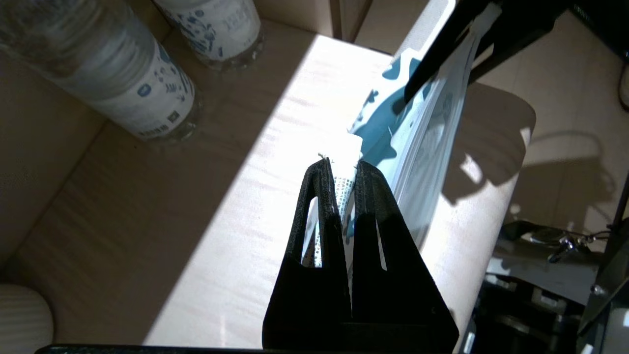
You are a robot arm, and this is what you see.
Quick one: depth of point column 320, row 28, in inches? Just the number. 11.6
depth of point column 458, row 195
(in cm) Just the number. 24.0
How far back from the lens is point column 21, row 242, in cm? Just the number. 27.8
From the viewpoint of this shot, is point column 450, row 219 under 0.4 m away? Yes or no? yes
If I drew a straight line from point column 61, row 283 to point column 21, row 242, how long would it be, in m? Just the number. 0.059
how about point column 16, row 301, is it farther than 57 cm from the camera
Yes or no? no
